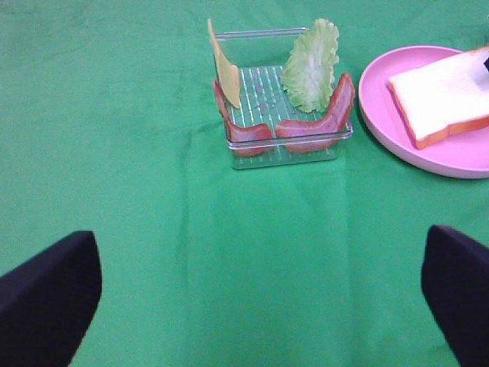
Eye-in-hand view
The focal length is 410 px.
### teleop check: sideways distance from claw to the bread in cm? No need to be exact. Leave out the unit. Use signs: + is right.
23

### Euclidean distance, fingertips → the lettuce in cm? No need to be exact. Leave out the unit.
40

### Looking down the gripper's axis, how far ahead of the tips is the bread in cm? No need to be exact. Leave out the unit.
38

